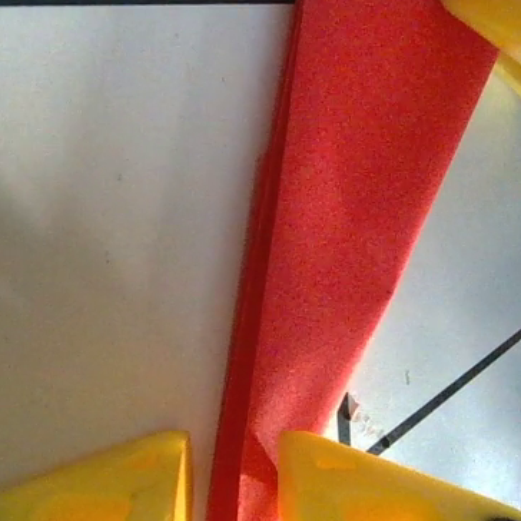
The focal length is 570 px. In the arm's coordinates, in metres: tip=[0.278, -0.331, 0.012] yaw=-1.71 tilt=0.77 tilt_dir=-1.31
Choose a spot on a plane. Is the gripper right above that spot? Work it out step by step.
Plane: at (369, 192)
Going straight down, the gripper lands at: (218, 449)
Gap right in the picture ≈ 0.032 m
Gap up in the picture ≈ 0.042 m
Picture right, in the arm's axes = (cos(yaw), sin(yaw)) = (cos(-1.71), sin(-1.71)) = (-0.139, -0.990)
Picture up, in the arm's axes = (-sin(yaw), cos(yaw)) = (0.990, -0.139)
Move = gap right × picture right + gap up × picture up = 0.032 × (-0.139, -0.990) + 0.042 × (0.990, -0.139) = (0.037, -0.038) m
Target = tip + move = (0.278, -0.331) + (0.037, -0.038) = (0.315, -0.369) m
Length of the move = √(0.037² + (-0.038)²) = 0.053 m
Lined up (within 0.02 m)? 0.053 ≥ 0.02, so no
